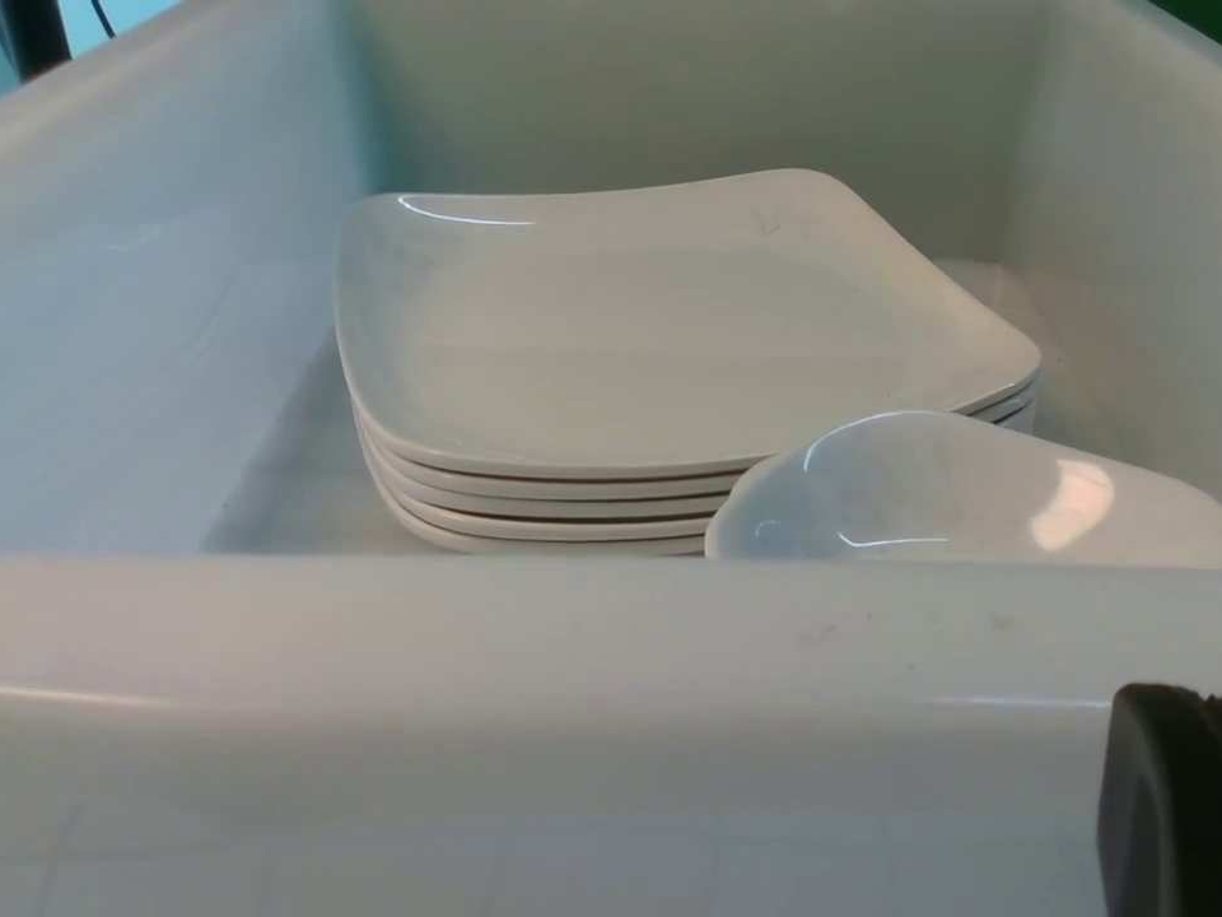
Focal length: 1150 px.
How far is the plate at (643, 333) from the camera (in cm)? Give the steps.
Real span ≈ 23.6 cm
Opposite edges: (340, 348), (985, 307)
Span in pixels = √((985 − 340)² + (348 − 307)²) = 646 px
Distance = focal length × real span ÷ span in pixels = 1150 × 23.6 ÷ 646 = 42.0 cm
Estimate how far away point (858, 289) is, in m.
0.480
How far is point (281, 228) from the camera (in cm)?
46.3
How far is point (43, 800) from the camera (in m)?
0.129
